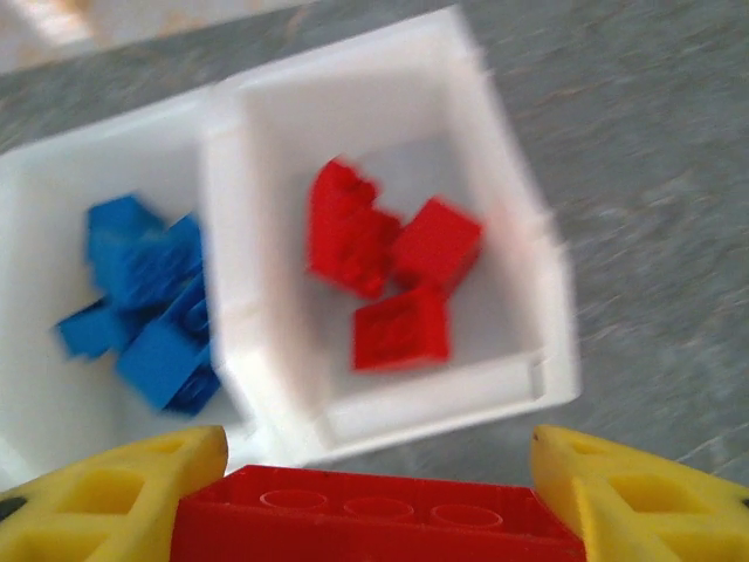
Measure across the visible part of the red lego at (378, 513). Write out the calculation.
Real span: about 6.5 cm
Edge pixels: (177, 513), (550, 513)
Apparent span = 550 - 177 = 373 px
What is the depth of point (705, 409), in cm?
20.3
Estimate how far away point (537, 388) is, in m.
0.185
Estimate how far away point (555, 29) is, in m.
0.298
